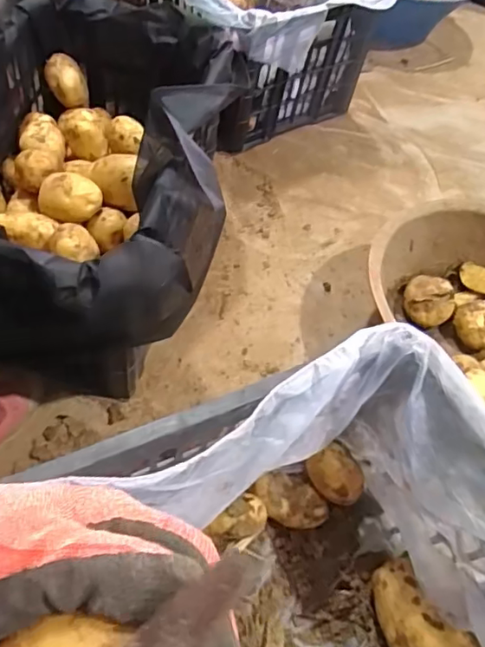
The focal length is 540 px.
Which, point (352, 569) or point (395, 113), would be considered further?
point (395, 113)

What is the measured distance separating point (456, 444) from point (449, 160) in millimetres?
812

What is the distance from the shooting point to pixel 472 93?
1.301m

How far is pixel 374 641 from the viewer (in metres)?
0.667

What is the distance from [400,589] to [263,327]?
37.6 centimetres

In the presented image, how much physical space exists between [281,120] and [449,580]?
83.4 cm

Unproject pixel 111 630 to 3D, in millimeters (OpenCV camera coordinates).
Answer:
(-45, 102, 200)

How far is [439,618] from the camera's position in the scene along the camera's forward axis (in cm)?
61.1

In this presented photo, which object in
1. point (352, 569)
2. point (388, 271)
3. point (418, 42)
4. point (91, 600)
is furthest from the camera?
point (418, 42)

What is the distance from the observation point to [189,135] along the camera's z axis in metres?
0.643

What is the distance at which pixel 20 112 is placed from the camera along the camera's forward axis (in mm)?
834

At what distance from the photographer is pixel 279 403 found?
51.1 centimetres

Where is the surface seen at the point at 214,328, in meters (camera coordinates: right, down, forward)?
(-0.045, 0.004, 0.850)

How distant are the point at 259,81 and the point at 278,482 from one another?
68.1 centimetres

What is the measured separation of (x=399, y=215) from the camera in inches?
34.38

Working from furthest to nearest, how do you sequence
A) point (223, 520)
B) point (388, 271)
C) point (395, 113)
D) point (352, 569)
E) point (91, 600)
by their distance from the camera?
point (395, 113) → point (388, 271) → point (352, 569) → point (223, 520) → point (91, 600)

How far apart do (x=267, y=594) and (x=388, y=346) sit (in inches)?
13.11

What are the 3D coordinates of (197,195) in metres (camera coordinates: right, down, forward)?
(-0.052, -0.150, 0.618)

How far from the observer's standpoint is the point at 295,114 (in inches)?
43.35

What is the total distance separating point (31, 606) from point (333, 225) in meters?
0.881

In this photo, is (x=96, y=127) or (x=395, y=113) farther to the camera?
(x=395, y=113)

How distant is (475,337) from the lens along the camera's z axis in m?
0.870

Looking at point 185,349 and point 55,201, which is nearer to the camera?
point 55,201
